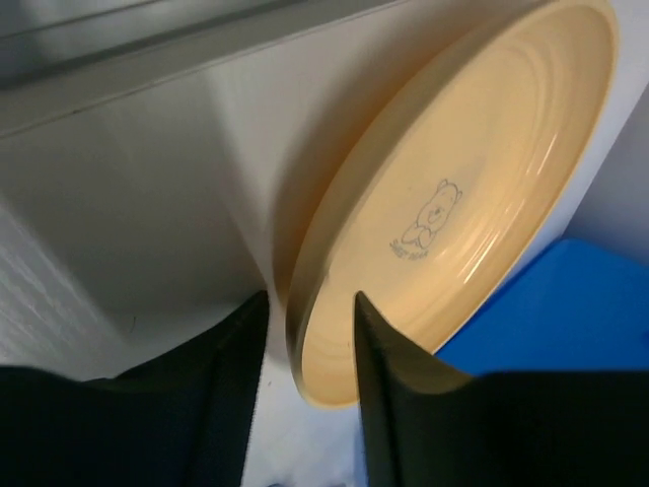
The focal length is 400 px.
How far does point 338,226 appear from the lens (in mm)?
111

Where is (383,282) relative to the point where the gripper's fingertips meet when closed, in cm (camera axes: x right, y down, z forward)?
(3.6, 0.1, 4.9)

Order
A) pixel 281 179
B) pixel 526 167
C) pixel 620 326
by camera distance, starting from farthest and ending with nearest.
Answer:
pixel 620 326
pixel 526 167
pixel 281 179

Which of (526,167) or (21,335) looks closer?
(21,335)

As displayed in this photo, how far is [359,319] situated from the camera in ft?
0.381

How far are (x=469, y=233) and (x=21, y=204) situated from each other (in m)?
0.215

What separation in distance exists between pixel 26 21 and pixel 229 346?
0.071m

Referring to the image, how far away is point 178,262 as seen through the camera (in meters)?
0.111

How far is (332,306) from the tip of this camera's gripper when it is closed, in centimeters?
2.8

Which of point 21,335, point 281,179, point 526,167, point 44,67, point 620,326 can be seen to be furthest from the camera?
point 620,326

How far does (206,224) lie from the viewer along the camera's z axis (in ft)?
0.361

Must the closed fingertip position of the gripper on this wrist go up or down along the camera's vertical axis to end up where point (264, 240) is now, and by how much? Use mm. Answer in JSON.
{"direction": "up", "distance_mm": 19}

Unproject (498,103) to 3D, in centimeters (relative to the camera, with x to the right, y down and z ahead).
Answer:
(7.3, -6.0, 16.6)

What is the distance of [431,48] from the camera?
0.129 m

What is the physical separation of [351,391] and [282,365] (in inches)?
1.48

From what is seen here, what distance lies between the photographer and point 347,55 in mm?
109

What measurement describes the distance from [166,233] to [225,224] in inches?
0.68

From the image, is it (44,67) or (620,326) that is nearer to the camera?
(44,67)

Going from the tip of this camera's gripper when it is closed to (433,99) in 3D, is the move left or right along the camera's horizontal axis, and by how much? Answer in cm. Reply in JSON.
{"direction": "right", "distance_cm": 3.5}

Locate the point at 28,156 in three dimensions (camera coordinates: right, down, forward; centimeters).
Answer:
(-5.5, -1.7, 7.3)

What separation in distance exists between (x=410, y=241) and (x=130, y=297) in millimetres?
128

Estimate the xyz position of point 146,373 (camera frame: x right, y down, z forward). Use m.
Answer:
(-0.032, 0.023, 0.072)

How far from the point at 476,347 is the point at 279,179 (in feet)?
1.000

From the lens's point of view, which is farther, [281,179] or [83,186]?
[281,179]

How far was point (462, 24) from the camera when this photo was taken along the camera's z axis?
132 mm

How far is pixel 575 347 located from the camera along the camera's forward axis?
0.343m

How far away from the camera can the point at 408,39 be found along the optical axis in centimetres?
12.0
